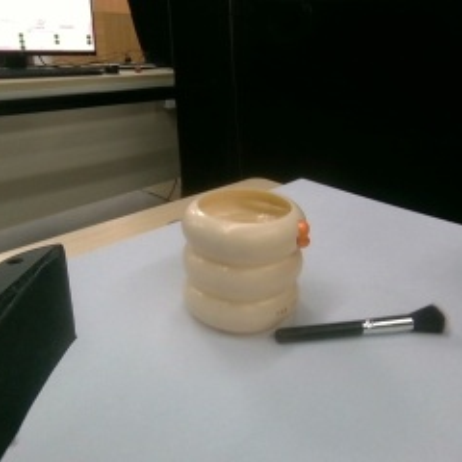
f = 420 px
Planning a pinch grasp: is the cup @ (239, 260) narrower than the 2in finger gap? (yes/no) No
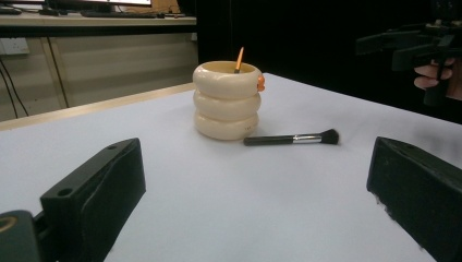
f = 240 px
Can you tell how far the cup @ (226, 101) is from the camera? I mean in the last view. ~12.7in
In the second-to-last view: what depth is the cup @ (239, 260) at ~12.4in
